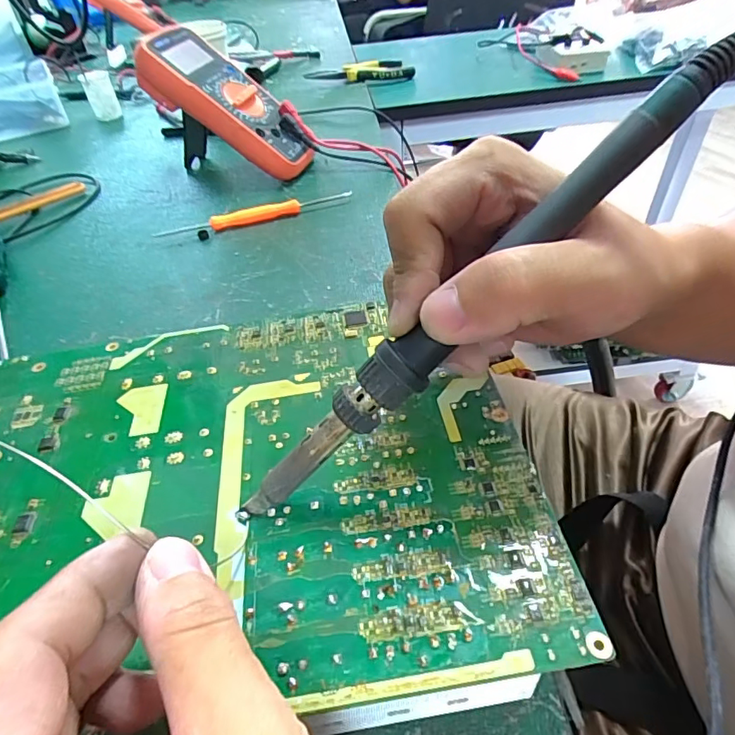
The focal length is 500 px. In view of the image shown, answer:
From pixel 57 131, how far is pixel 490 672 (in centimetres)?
79.7

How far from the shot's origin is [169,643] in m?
0.121

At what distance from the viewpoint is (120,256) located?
0.427 m

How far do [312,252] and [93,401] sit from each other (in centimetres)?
20.8

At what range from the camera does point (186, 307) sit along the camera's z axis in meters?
0.366

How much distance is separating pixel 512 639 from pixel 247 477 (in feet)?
0.386

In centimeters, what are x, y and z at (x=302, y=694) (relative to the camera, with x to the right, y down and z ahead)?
(-2.0, 10.1, 15.5)

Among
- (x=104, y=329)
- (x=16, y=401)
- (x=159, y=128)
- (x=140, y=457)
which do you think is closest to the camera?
(x=140, y=457)

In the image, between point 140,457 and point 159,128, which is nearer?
point 140,457

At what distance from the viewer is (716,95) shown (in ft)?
2.296

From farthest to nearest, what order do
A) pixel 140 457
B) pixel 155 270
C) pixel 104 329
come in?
pixel 155 270 → pixel 104 329 → pixel 140 457

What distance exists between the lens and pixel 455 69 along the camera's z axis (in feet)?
2.529

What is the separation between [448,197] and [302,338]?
0.135 metres

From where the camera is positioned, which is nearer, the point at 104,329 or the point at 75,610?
the point at 75,610

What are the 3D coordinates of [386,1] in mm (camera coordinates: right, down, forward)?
(74, -1403, 1927)

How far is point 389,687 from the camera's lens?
154mm

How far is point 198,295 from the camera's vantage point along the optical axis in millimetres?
375

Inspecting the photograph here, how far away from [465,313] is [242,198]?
388 millimetres

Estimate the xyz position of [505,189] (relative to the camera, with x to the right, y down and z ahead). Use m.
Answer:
(0.047, -0.061, 0.172)

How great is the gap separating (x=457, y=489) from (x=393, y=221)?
4.22 inches

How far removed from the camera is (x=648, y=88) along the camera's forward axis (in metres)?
0.687

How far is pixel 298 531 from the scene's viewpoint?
194mm

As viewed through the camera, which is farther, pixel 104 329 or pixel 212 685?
pixel 104 329
